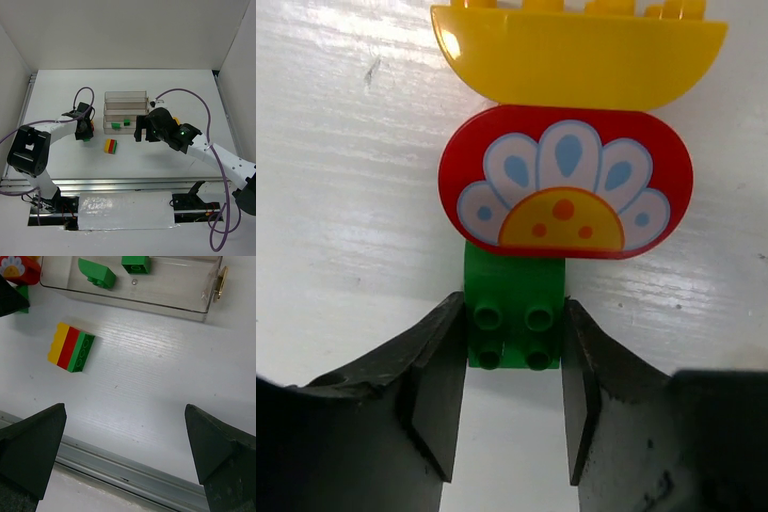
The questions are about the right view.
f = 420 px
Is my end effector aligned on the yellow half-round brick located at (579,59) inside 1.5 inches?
no
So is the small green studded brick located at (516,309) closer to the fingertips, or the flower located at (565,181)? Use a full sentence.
The fingertips lie closer to one of the small green studded brick located at (516,309) and the flower located at (565,181): the small green studded brick.
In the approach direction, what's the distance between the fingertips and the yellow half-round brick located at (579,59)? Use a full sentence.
The approach depth from the fingertips to the yellow half-round brick located at (579,59) is about 0.4 inches.
